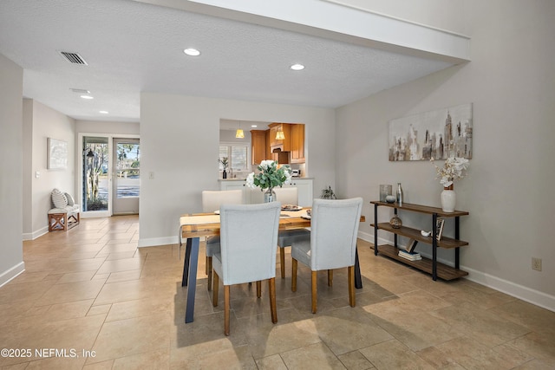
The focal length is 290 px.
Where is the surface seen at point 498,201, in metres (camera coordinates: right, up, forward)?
(2.16, -0.16, 2.81)

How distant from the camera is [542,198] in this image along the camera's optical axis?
2480 mm

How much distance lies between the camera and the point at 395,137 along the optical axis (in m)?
4.02

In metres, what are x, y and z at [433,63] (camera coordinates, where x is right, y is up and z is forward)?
(1.69, 1.32, 3.12)

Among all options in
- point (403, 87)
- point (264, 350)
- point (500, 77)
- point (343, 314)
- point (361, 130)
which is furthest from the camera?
point (361, 130)

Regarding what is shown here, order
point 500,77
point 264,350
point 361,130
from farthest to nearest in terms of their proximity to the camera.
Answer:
point 361,130
point 500,77
point 264,350

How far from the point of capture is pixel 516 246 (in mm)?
2680

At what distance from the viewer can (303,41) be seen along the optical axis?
8.50 feet

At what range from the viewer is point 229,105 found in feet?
15.5

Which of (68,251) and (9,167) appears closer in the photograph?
(9,167)

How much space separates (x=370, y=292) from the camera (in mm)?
2721

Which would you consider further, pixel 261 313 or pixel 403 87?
pixel 403 87

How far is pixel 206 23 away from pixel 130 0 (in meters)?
0.55

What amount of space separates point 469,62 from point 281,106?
2.81 meters

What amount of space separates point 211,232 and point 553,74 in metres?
3.08

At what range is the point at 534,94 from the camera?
8.22 feet

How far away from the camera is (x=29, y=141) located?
15.5 feet

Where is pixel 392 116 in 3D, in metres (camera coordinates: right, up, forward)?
(1.64, 0.97, 4.09)

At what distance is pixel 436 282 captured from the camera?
9.73ft

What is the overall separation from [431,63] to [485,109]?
29.0 inches

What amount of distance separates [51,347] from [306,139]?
4.40 metres

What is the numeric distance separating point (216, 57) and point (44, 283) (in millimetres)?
2887

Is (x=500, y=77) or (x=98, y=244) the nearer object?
(x=500, y=77)
